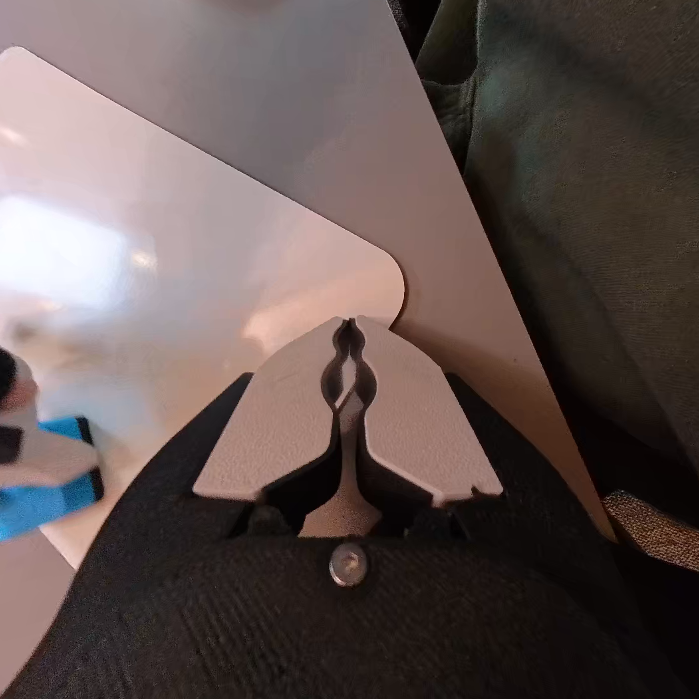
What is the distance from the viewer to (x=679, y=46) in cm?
7.6

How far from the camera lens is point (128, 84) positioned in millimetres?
187

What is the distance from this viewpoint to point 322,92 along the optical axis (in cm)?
15.7

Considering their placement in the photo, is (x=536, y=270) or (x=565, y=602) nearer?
(x=565, y=602)

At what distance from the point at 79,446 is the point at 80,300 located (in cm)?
8.6

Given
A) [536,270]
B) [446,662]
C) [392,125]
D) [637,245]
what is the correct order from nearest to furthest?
[446,662]
[637,245]
[536,270]
[392,125]

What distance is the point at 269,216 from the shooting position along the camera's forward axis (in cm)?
16.2

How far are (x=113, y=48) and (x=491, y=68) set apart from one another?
219 millimetres

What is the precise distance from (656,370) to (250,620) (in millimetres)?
125

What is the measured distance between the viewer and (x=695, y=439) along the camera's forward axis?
94mm

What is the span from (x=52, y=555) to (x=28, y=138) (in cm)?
25.5

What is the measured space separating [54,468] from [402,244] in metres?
0.182

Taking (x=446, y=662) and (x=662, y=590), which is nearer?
(x=446, y=662)

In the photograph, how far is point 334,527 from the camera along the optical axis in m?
0.148

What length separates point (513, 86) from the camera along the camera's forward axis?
12.1cm

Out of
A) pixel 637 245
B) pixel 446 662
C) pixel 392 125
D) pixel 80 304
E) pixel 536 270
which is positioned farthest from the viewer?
pixel 80 304

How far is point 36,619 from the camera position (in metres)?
0.187

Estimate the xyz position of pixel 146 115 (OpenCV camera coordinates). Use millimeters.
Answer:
(-116, -135, 183)

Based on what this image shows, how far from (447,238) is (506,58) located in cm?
6.8

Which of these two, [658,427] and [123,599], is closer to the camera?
[123,599]

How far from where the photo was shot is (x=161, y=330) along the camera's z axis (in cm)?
17.4

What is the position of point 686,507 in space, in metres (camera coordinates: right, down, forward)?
(0.118, 0.055, 0.112)

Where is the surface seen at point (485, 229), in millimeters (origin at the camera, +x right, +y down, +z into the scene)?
(61, -54, 144)
